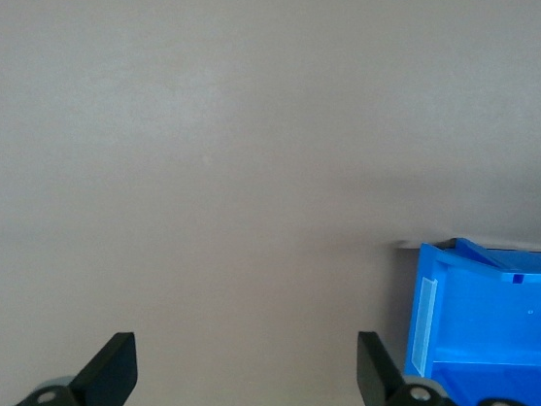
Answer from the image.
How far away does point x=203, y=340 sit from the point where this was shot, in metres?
roughly 0.638 metres
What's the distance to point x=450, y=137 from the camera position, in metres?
roughly 0.569 metres
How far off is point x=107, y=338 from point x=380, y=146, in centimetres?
roughly 55.7 centimetres
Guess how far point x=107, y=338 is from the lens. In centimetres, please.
roughly 64.3 centimetres
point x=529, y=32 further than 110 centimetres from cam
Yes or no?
no
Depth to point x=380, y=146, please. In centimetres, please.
roughly 57.5 centimetres
